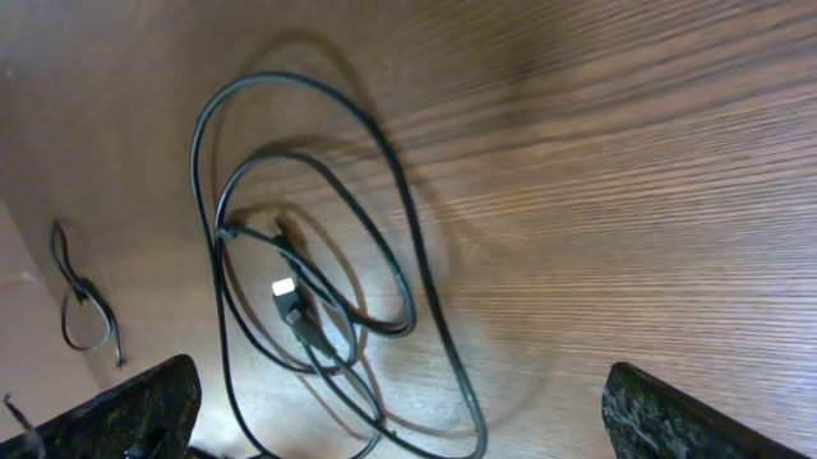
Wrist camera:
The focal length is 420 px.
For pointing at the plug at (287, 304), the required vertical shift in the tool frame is down.
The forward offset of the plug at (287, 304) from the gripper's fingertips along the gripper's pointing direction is 19.5 centimeters.
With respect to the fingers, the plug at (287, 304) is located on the left.
